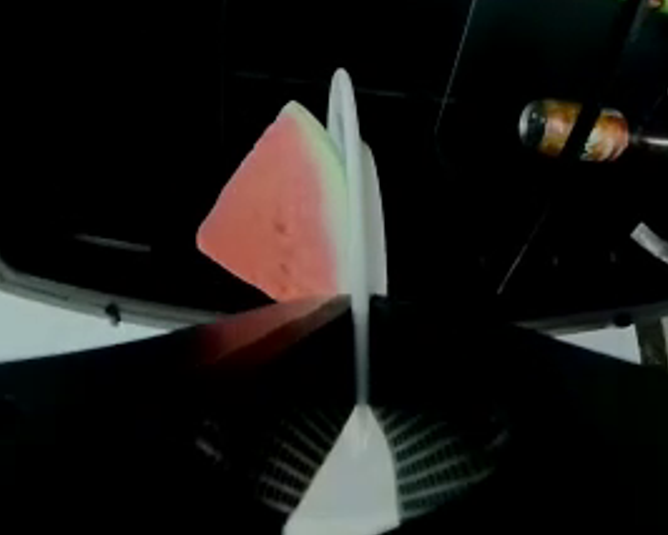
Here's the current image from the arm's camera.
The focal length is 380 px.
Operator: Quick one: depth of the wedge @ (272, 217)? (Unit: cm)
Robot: 15.0 centimeters
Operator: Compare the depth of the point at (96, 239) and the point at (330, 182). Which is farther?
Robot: the point at (96, 239)
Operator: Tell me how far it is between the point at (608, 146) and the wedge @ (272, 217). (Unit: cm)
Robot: 38.1 centimeters
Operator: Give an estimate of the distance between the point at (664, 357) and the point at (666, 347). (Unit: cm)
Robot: 2.4 centimeters
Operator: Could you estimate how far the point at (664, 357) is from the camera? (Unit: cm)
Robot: 71.9 centimeters
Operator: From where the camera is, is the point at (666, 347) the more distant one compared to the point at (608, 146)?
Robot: yep
